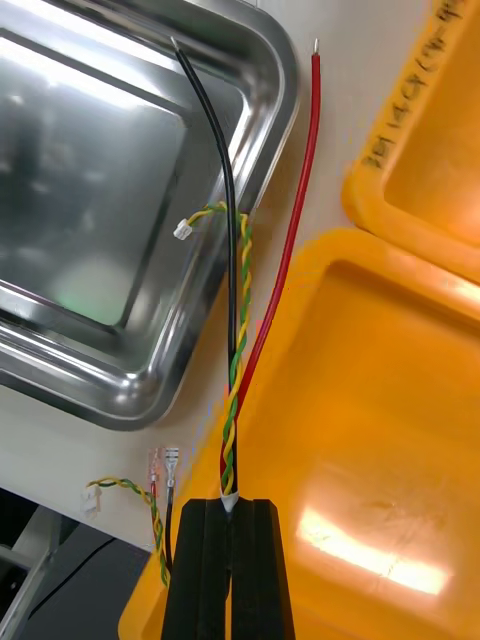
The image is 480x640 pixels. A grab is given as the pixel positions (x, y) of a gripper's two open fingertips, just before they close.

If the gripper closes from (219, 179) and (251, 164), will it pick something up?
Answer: No

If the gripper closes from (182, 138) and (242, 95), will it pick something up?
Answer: Yes

